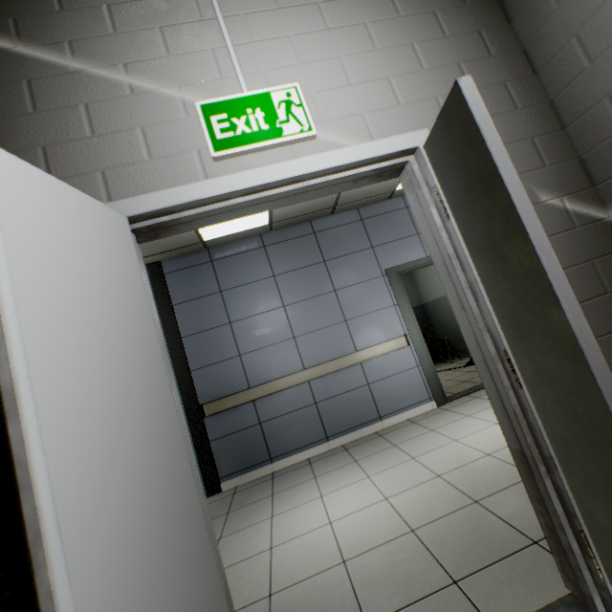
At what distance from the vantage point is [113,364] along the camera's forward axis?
2.91ft

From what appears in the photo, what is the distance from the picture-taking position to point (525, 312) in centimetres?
112

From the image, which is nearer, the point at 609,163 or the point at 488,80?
the point at 609,163

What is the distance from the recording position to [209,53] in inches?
56.6

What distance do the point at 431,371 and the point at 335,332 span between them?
61.2 inches

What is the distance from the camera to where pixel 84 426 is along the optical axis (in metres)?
0.74

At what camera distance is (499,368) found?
52.6 inches

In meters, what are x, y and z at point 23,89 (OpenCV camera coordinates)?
(-1.21, -0.93, 1.31)

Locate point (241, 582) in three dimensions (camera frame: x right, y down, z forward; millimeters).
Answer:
(-448, 1921, 2123)

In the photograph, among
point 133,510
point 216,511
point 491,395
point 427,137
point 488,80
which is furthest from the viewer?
point 216,511

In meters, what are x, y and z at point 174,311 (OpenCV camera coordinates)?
(-1.88, 0.08, 4.38)

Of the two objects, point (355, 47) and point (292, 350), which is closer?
point (355, 47)

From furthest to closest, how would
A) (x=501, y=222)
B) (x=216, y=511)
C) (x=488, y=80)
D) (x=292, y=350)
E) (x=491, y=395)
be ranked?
(x=292, y=350) → (x=216, y=511) → (x=488, y=80) → (x=491, y=395) → (x=501, y=222)

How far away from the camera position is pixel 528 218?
38.8 inches

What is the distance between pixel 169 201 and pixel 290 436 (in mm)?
3729

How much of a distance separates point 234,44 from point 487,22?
1.36 meters

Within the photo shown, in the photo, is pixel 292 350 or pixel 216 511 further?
pixel 292 350

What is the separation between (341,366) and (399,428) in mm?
1111

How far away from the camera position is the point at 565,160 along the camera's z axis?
5.02ft

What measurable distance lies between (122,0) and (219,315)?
340 cm

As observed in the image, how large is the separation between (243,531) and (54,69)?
3.48m

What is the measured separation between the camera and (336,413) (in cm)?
434

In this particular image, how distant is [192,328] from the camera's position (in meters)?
4.36
